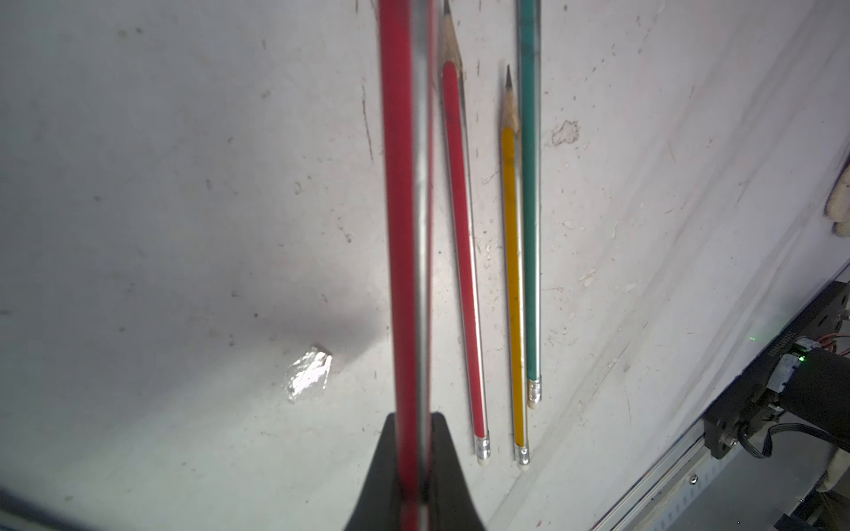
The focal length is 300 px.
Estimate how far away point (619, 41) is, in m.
0.121
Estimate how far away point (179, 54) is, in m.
0.073
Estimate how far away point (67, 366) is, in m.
0.082
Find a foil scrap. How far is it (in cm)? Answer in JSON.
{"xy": [310, 374], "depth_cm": 11.0}
